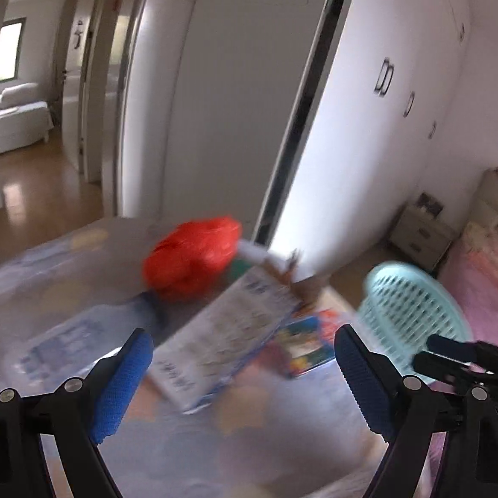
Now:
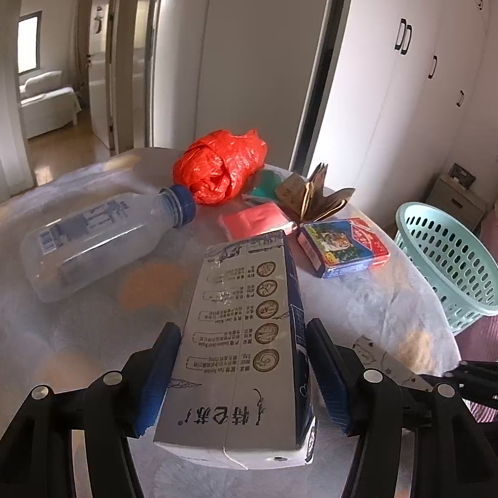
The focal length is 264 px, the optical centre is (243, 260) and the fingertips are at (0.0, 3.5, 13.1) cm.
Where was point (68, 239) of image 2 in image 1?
[50, 369]
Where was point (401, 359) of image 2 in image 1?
[361, 450]
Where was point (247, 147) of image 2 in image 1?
[219, 240]
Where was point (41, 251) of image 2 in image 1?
[26, 379]
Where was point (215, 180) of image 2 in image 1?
[187, 281]
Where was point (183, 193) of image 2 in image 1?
[155, 296]
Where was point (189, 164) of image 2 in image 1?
[161, 265]
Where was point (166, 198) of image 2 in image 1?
[138, 307]
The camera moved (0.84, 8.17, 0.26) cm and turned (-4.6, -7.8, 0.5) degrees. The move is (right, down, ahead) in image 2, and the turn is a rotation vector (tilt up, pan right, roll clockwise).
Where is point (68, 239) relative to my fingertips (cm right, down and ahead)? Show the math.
Same point in image 1: (50, 369)
Lens distortion: too large to triangulate
Depth by eye ≈ 16.0 cm
Right of the camera ≈ -12.7 cm
Down from the camera ≈ -1.5 cm
Offset = (right, down, depth) - fingertips = (-12.7, -1.5, 16.0) - (0.0, 3.5, 13.1) = (-12.7, -5.0, 2.9) cm
Between the fingers? no
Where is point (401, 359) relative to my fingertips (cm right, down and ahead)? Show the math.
Same point in image 1: (361, 450)
Lens distortion: too large to triangulate
Depth by eye ≈ 18.5 cm
Right of the camera ≈ 13.6 cm
Down from the camera ≈ 8.5 cm
Offset = (right, down, depth) - fingertips = (13.6, 8.5, 18.5) - (0.0, 3.5, 13.1) = (13.6, 5.0, 5.4) cm
Between the fingers? no
